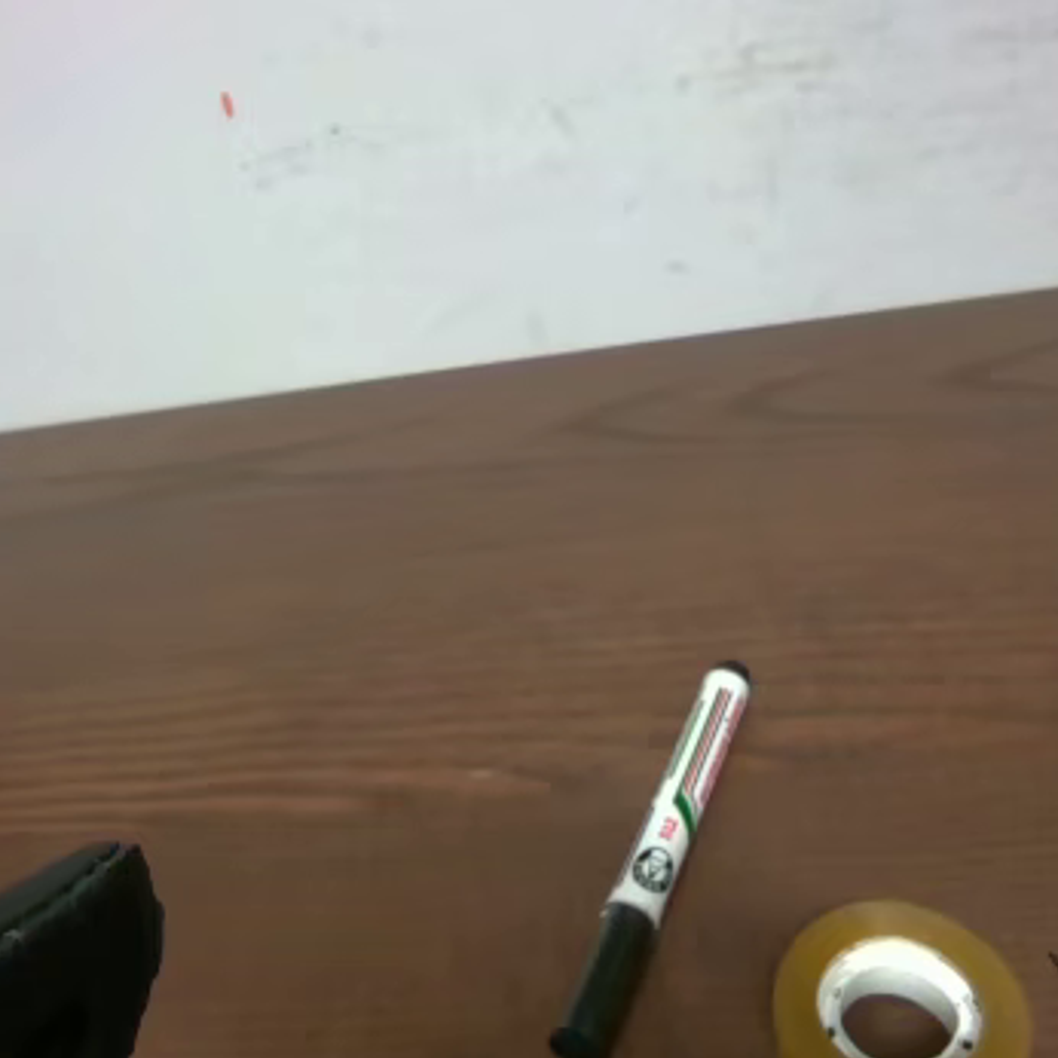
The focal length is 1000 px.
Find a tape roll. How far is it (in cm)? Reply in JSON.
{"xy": [882, 958], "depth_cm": 23.2}
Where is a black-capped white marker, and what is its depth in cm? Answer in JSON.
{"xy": [637, 903], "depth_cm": 26.0}
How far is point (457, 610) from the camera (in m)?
0.41
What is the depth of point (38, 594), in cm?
46.8
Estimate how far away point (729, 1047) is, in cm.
23.9
